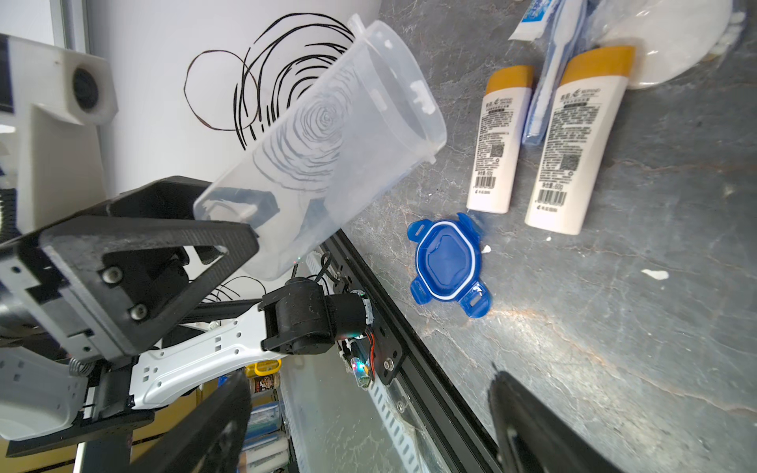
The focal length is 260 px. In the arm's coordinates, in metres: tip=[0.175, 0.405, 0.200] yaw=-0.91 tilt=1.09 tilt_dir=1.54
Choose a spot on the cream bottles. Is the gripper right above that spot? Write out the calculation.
Cream bottles: pixel (496, 138)
Spot straight below the gripper: (576, 330)
Error right in the picture ≈ -0.037 m
Error up in the picture ≈ 0.151 m
Picture right, in the arm's axes = (cos(yaw), sin(yaw)) = (cos(-0.91), sin(-0.91)) = (0.614, -0.790)
Picture up, in the arm's axes = (-sin(yaw), cos(yaw)) = (0.790, 0.614)
Move = error right * picture right + error up * picture up = -0.037 * (0.614, -0.790) + 0.151 * (0.790, 0.614) = (0.097, 0.122) m
Target = tip + move = (0.175, 0.405) + (0.097, 0.122) = (0.272, 0.527) m
Length of the move = sqrt(0.097^2 + 0.122^2) = 0.156 m
Lined up (within 0.02 m)? 0.156 >= 0.02, so no
